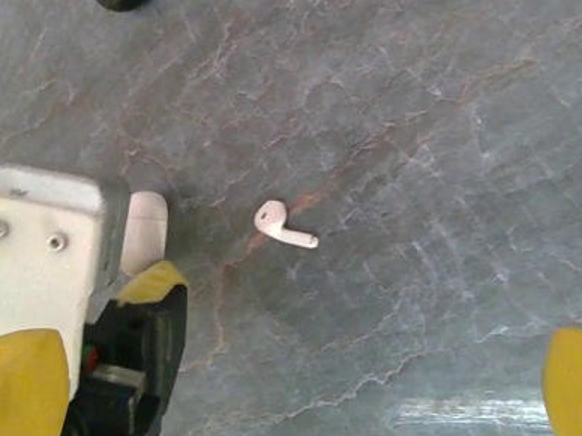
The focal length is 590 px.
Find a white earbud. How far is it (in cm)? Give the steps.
Location: (272, 220)
Endpoints: (261, 207), (299, 245)
Size in pixels = √((299 - 261)² + (245 - 207)²) = 54 px
Physical size ≈ 2.6 cm
Distance from the camera = focal length × physical size / size in pixels = 590 × 2.6 / 54 = 28.4 cm
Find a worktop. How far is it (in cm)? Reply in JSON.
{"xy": [492, 156], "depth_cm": 22.3}
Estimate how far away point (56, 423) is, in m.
0.090
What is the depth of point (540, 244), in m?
0.214
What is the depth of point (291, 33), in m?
0.275
